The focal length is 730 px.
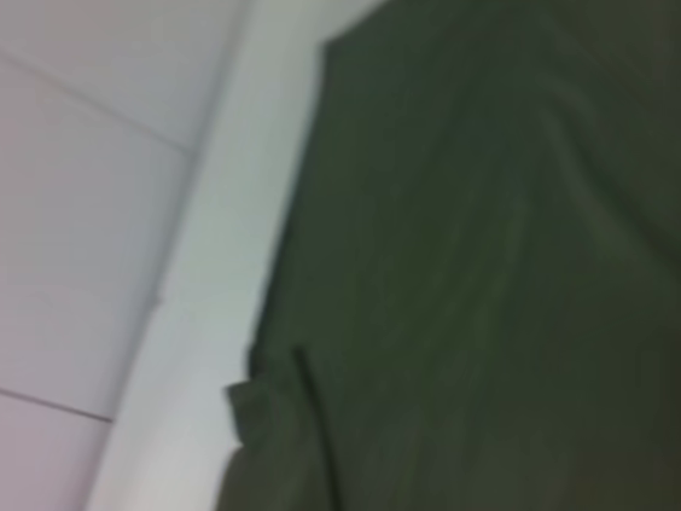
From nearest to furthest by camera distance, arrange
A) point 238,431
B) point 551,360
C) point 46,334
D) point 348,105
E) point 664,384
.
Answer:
point 664,384 → point 551,360 → point 238,431 → point 348,105 → point 46,334

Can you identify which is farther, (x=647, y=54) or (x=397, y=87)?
(x=397, y=87)

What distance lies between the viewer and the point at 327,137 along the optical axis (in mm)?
787

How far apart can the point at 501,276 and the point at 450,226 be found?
0.262 ft

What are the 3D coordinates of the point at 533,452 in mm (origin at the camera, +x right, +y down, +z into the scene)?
(105, 107, 399)

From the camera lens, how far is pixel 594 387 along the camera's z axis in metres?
0.385

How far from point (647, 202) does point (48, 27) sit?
815 mm

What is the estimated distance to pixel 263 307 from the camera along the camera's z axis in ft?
2.434

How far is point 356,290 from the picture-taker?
61.1 centimetres

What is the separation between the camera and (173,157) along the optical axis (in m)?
1.041

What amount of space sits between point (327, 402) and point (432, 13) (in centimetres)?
39.1

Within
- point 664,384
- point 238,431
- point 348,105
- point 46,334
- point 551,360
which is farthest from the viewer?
point 46,334

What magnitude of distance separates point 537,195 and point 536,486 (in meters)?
0.188

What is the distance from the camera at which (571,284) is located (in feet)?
1.393

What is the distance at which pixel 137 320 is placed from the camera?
97.9cm

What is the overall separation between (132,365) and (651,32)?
0.746 metres

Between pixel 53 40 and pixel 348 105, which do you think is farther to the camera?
pixel 53 40

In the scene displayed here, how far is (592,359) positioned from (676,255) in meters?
0.069

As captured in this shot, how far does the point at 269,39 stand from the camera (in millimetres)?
1101

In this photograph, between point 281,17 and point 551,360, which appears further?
point 281,17

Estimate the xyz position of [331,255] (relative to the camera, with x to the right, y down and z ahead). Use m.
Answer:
(-0.008, 0.000, 0.673)

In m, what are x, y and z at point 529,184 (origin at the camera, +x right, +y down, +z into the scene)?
(0.127, -0.048, 0.491)

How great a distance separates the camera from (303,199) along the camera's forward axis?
0.773 meters
